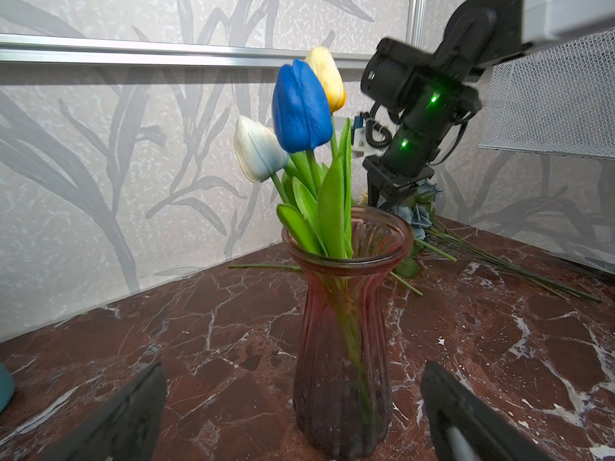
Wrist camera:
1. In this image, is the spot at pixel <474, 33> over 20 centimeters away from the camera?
Yes
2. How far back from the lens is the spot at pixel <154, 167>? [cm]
About 48.4 centimeters
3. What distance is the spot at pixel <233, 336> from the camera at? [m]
About 0.394 meters
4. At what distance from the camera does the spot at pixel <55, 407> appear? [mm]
About 299 millimeters
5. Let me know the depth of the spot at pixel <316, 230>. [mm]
About 176 millimeters
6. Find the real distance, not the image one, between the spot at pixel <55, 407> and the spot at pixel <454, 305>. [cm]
About 57.9 centimeters
